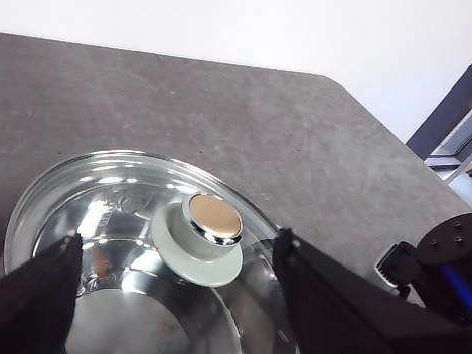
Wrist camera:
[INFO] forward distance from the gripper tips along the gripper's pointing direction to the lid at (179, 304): 256 mm.
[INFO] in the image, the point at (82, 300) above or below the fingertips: Below.
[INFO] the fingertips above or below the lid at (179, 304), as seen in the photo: Above.
